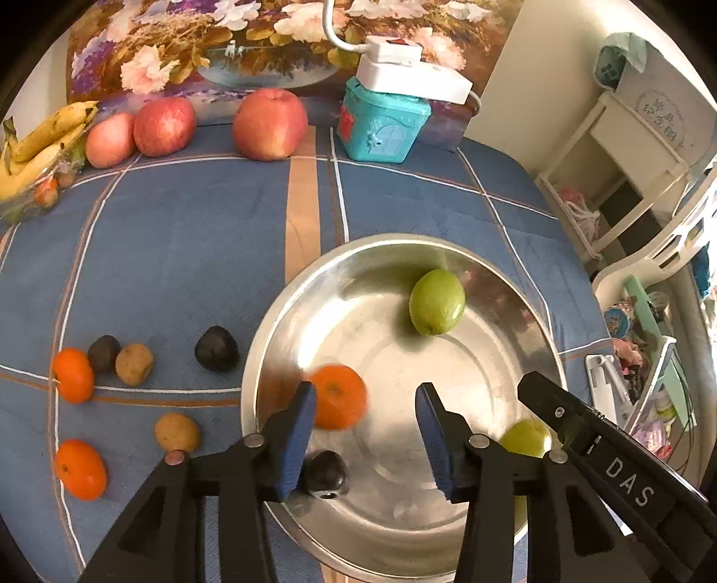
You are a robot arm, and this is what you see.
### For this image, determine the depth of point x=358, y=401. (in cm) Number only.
14.0

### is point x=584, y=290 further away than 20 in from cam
Nope.

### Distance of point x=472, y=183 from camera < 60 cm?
Yep.

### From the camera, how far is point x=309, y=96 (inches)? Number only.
9.9

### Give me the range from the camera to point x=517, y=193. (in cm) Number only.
35.6

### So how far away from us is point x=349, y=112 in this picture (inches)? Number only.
9.2

